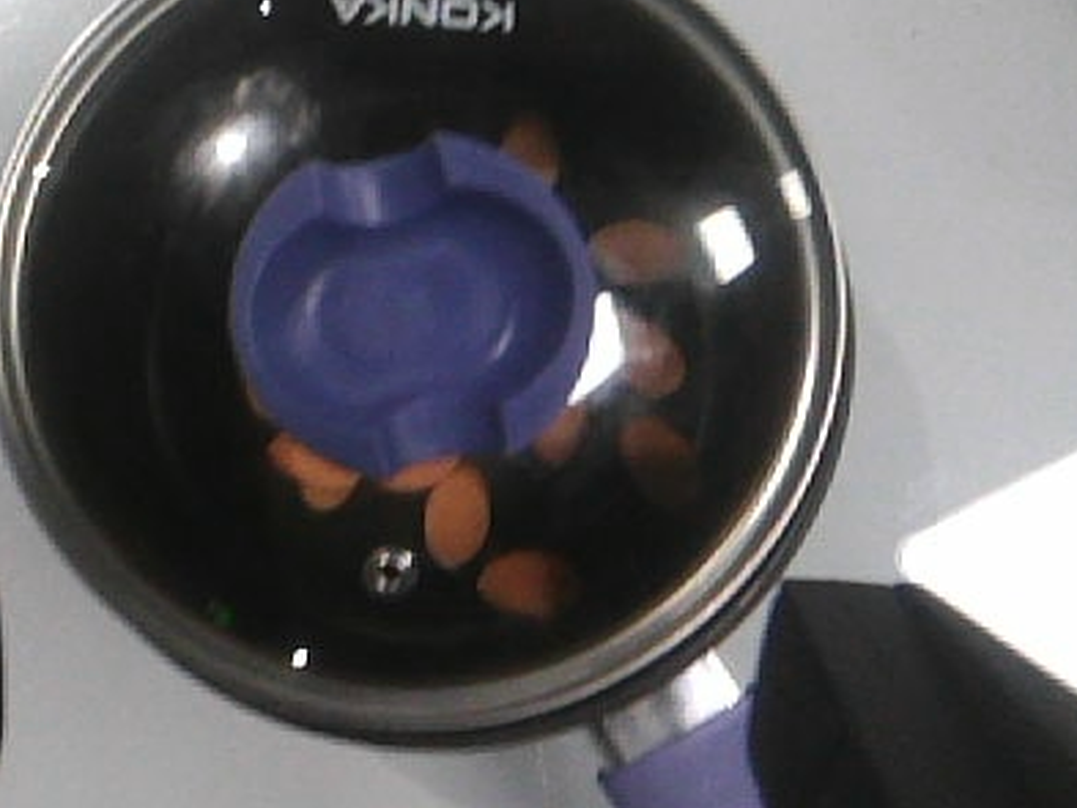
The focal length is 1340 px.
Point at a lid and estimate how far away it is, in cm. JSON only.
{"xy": [417, 299], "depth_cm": 22.9}
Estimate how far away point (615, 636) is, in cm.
25.8
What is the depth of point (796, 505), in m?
0.262
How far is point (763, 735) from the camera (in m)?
0.106
